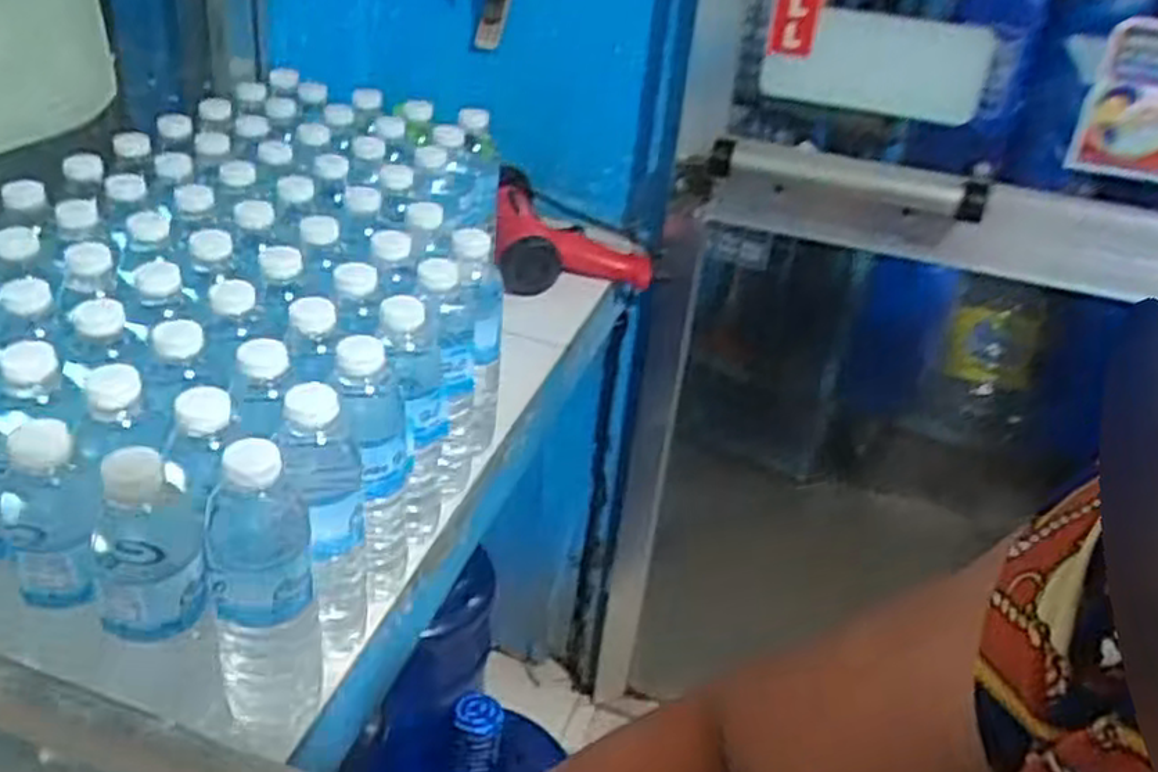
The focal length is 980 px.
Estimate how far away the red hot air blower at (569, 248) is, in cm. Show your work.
Opposite edges: (497, 187), (649, 287)
True span ≈ 21.3 cm
Apparent span = √((649 − 497)² + (287 − 187)²) = 182 px
Depth = focal length × true span / apparent span = 980 × 21.3 / 182 = 114.7 cm
